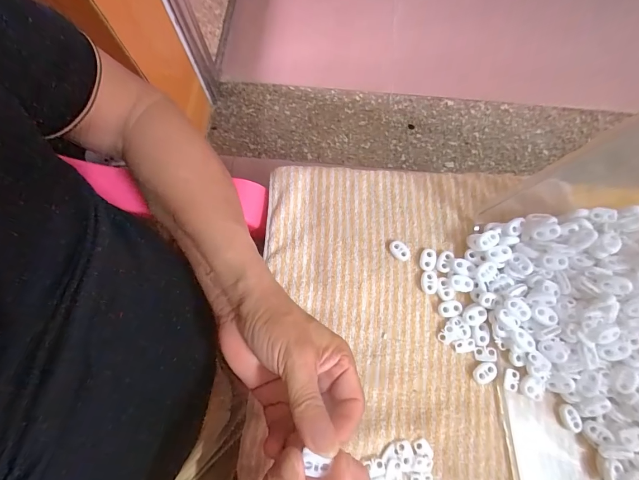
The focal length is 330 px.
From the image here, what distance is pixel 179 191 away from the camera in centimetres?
27.6

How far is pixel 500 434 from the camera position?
29.1 cm

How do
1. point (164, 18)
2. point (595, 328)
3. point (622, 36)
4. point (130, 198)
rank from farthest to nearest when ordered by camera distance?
point (622, 36) > point (164, 18) > point (130, 198) > point (595, 328)

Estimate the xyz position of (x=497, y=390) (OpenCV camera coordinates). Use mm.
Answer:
(161, 136, 300)

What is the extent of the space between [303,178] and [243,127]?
67.6 cm

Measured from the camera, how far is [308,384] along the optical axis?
0.214 m

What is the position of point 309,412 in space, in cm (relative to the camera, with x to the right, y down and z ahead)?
(-0.6, 10.8, 20.7)

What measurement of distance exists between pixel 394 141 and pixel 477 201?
663 millimetres

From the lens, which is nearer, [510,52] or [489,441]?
[489,441]

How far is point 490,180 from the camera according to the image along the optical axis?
360mm

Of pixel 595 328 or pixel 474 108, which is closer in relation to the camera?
pixel 595 328

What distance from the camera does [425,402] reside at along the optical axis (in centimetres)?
29.7

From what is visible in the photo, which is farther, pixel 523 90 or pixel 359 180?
pixel 523 90

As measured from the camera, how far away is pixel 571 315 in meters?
0.287

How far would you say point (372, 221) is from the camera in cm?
34.6

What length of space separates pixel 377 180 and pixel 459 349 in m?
0.186

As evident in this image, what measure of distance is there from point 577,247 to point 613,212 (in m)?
0.040

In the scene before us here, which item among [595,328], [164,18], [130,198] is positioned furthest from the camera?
[164,18]

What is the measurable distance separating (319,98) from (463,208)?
74.6cm

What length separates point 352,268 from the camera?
33.2 cm

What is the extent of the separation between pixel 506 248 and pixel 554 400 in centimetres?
13.8

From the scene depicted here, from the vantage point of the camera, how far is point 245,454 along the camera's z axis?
283 mm

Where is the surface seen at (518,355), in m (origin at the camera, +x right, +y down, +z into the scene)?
(0.177, 0.103, 0.295)
